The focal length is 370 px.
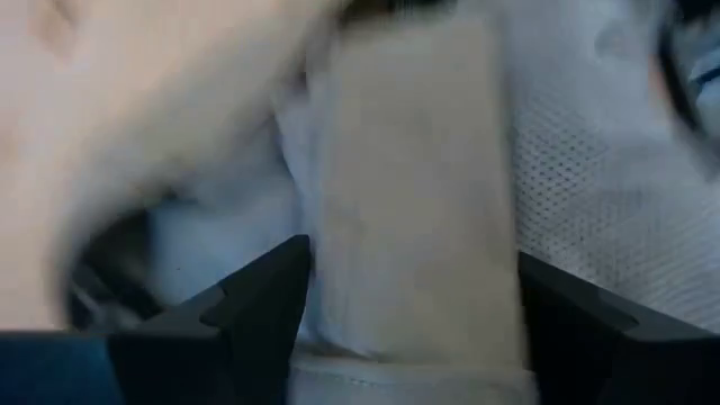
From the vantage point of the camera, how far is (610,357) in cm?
5.9

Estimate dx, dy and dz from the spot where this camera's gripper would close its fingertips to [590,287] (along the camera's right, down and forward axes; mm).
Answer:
(37, -1, -35)

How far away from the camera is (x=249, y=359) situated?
0.068 meters

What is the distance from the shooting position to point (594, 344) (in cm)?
6.3

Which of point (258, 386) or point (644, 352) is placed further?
point (258, 386)

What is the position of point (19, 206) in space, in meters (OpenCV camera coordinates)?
(-0.142, 0.001, 0.152)

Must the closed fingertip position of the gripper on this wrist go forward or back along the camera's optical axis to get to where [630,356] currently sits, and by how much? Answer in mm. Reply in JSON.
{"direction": "back", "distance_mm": 54}

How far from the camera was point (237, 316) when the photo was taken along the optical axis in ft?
0.206

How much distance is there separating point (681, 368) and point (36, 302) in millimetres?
196

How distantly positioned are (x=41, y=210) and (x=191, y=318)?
0.467 feet

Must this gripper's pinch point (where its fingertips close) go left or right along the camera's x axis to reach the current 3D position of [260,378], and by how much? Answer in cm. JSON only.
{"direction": "left", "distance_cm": 3.0}

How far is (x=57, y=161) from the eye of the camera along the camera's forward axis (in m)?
0.162

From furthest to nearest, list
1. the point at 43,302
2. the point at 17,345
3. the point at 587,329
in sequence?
the point at 43,302, the point at 587,329, the point at 17,345

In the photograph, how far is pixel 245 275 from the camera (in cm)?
8.0

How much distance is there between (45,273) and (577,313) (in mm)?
186

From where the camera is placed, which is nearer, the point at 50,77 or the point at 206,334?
the point at 206,334

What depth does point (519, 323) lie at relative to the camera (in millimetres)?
85

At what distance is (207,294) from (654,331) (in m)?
0.078

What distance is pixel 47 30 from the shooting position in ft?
0.590

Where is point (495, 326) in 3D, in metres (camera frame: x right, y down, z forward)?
(0.033, 0.029, 0.087)

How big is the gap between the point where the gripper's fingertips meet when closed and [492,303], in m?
0.030

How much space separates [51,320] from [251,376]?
12.5 cm

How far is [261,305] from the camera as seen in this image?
0.073 metres

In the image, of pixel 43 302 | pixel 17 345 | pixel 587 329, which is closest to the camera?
pixel 17 345

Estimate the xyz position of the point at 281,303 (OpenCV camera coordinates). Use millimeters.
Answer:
(-18, 23, 84)

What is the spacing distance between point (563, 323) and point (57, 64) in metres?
0.233

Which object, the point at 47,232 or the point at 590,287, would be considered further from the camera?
the point at 47,232
